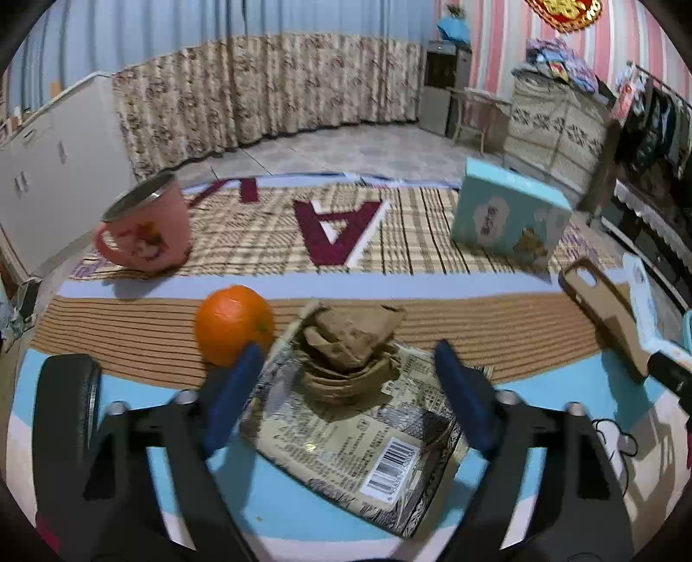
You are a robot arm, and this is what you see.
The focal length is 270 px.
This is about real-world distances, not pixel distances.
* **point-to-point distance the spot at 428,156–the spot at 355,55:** 1.2 m
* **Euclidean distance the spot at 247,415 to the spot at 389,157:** 1.9 m
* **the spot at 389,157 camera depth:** 1.7 m
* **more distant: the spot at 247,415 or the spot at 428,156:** the spot at 428,156
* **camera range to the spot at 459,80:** 1.9 m
